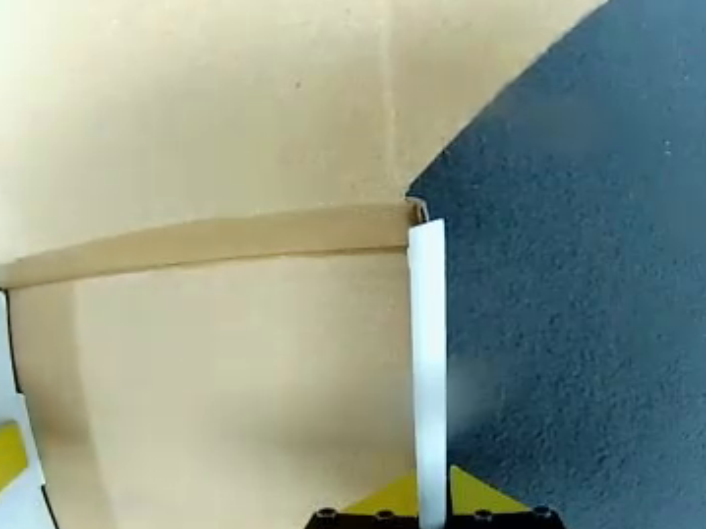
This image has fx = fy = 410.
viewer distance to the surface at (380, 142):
110 mm
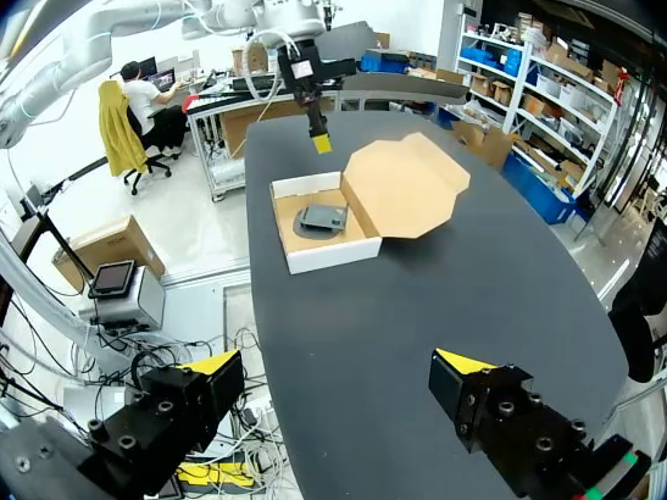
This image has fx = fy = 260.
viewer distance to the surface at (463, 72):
2601 mm
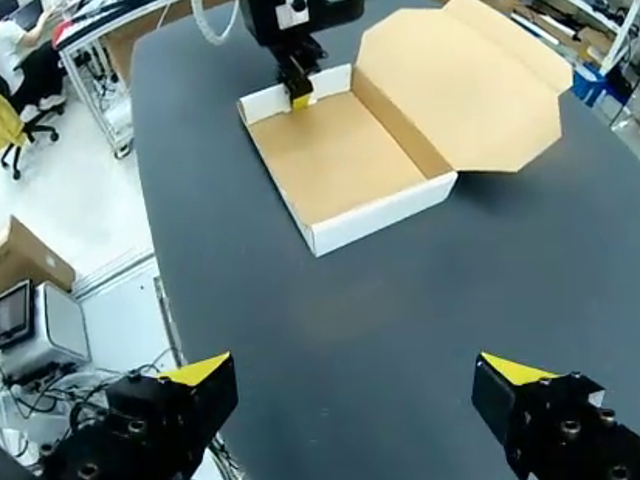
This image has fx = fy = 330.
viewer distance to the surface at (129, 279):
1016 mm
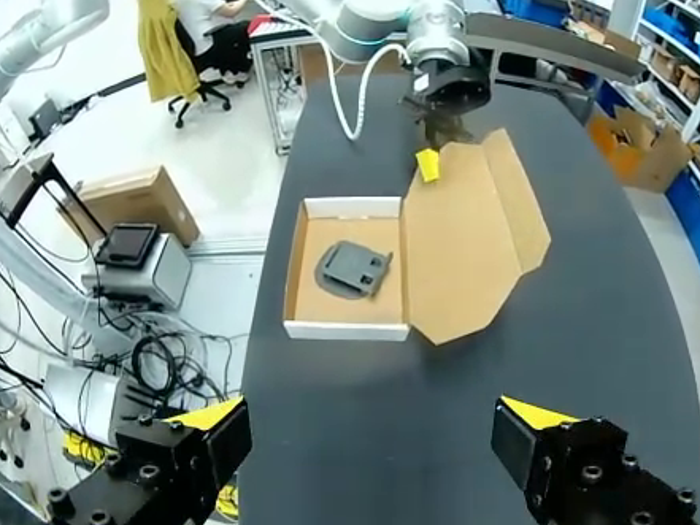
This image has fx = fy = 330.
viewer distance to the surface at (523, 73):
2081 mm
